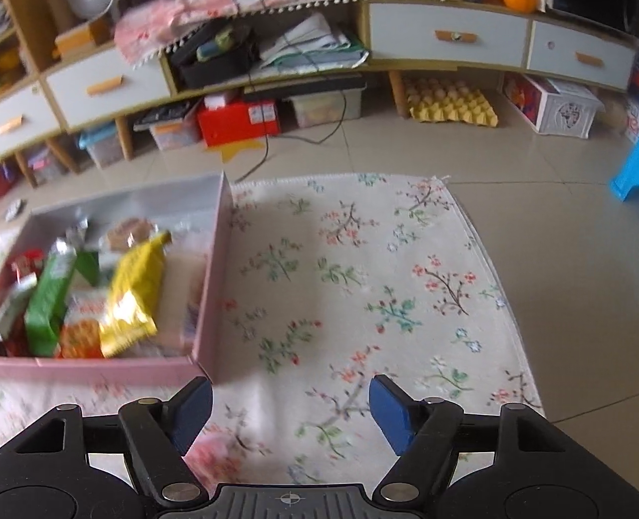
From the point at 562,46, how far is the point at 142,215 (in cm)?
117.9

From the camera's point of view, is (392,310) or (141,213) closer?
(392,310)

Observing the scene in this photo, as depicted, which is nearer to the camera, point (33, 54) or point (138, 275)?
point (138, 275)

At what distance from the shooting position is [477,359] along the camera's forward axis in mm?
242

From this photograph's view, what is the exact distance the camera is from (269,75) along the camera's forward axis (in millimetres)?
877

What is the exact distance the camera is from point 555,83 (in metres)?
0.900

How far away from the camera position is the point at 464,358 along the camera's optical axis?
0.245 m

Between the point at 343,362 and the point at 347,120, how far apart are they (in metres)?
0.940

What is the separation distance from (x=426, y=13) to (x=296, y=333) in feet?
2.961

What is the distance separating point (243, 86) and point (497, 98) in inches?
34.63

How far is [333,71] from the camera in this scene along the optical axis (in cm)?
87.6

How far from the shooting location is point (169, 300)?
0.252 metres

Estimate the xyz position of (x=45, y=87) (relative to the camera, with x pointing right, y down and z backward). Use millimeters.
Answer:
(-775, -528, -781)

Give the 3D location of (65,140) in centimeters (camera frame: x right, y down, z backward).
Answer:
(-82.7, -41.8, -98.5)

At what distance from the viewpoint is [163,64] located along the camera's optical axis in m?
0.827

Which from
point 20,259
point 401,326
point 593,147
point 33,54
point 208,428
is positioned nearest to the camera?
point 208,428

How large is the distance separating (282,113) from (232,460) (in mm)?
1017

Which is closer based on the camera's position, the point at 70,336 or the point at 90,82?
the point at 70,336

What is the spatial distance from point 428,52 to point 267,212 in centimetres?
79.8

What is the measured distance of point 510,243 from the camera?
733 mm

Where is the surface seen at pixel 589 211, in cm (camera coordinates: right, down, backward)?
(70.8, -14.1, -78.4)

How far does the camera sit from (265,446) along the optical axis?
8.50 inches

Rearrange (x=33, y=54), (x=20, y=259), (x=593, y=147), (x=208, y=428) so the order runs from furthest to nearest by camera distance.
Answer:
(x=593, y=147) > (x=33, y=54) > (x=20, y=259) > (x=208, y=428)
